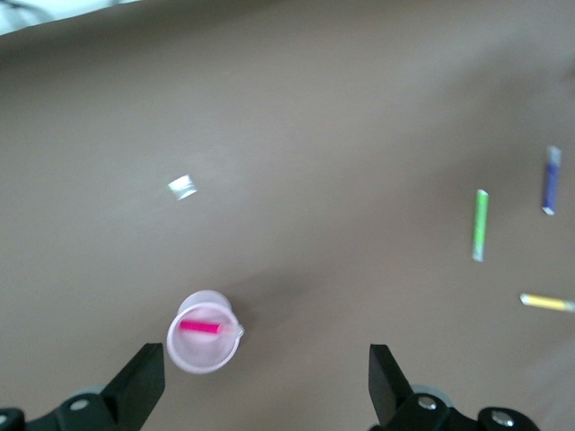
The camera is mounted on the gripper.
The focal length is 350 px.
Prompt: How far apart are the jaw tips and the small pale scrap at (182, 188) (mm)? Roughly is fine. Format: JSON
Response: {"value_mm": 417}

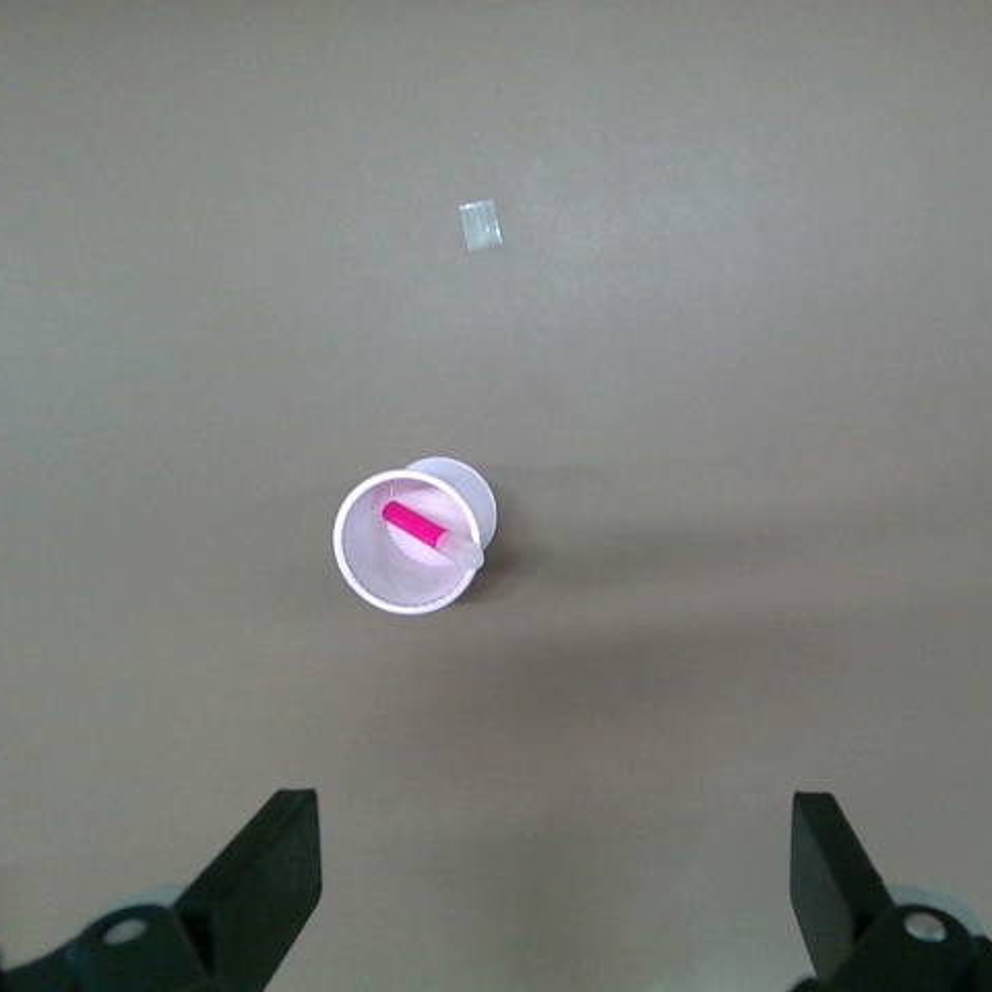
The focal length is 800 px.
Prompt: How far apart are the jaw tips and the pink marker (mm)? Roughly is fine. Format: JSON
Response: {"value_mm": 331}

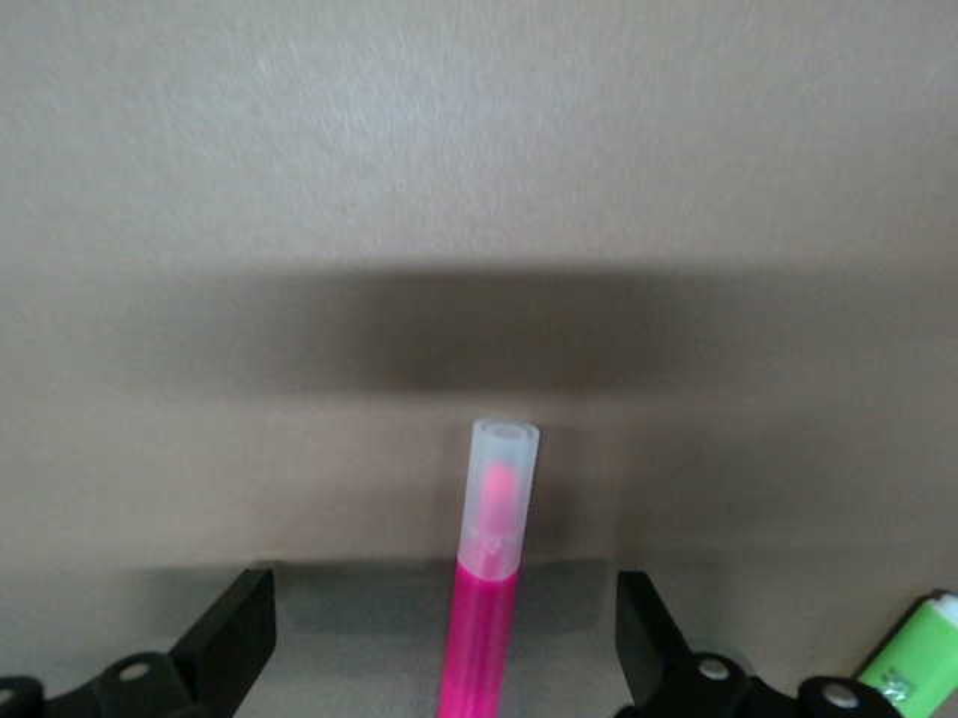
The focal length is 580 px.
Prompt: How far apart are the jaw tips and the pink marker at (503, 445) (mm)? Roughly is fine. Format: JSON
Response: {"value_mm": 54}

